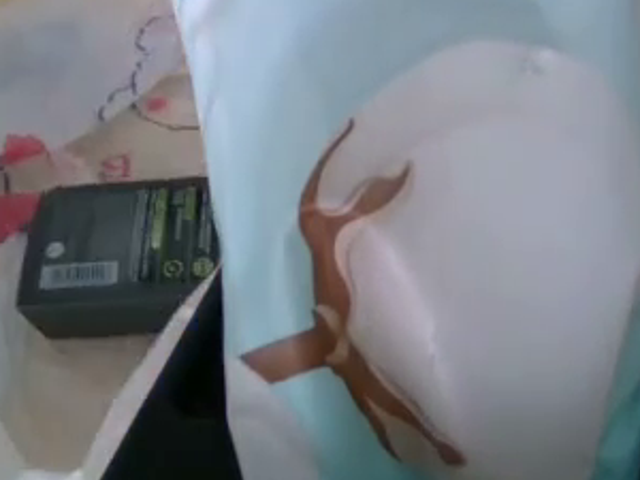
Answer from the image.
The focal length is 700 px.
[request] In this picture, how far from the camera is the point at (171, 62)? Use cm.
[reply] ~38.5 centimeters.
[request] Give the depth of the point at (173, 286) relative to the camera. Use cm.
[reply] ~28.4 centimeters.
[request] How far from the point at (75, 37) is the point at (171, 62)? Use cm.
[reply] ~4.9 centimeters.
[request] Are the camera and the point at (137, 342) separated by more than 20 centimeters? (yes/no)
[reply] Yes.
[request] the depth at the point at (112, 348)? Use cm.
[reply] ~31.3 centimeters.
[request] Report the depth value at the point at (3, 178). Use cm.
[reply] ~35.5 centimeters.
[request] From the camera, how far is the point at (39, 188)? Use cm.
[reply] ~35.8 centimeters.
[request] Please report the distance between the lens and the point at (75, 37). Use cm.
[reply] ~36.0 centimeters.
